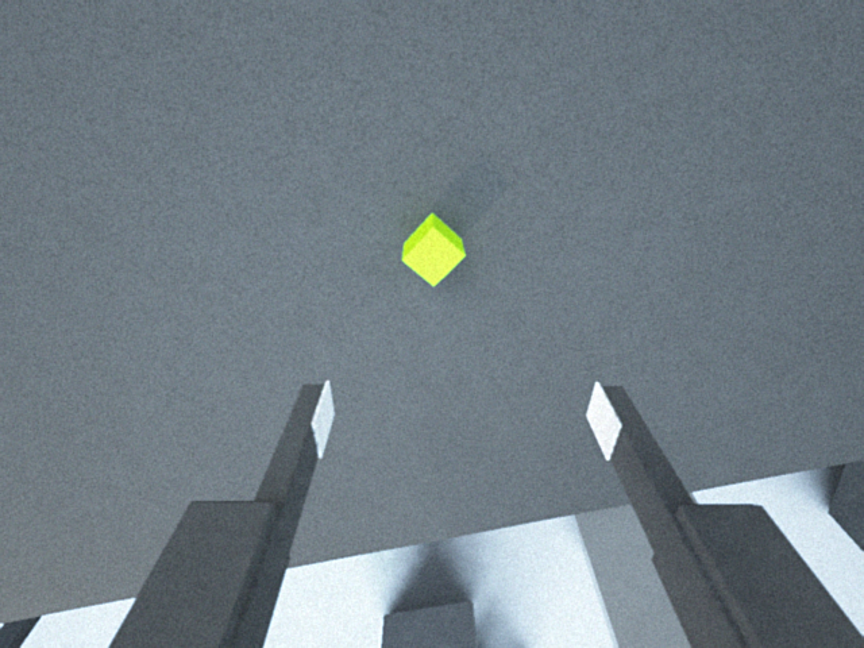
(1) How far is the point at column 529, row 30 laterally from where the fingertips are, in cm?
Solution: 2.6 cm to the right, roughly.
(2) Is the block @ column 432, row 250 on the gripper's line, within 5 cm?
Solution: yes
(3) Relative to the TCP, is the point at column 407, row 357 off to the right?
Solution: no
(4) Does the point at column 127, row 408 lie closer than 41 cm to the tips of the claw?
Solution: yes
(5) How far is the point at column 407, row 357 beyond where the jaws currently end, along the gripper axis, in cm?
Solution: The point at column 407, row 357: 8.3 cm.
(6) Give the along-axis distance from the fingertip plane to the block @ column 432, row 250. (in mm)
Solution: 62 mm forward.
